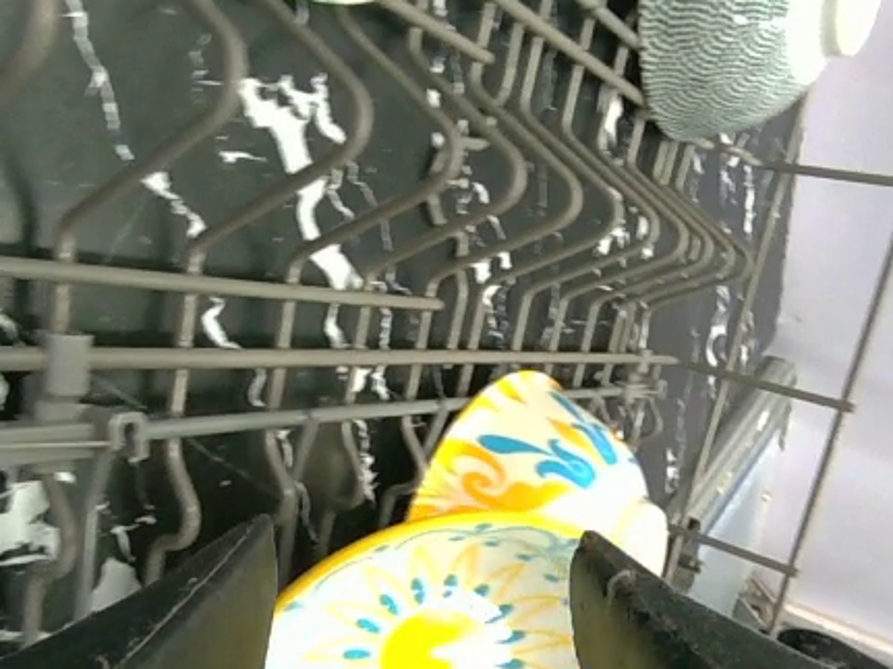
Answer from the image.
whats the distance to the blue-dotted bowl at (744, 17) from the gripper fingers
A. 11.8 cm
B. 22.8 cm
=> B
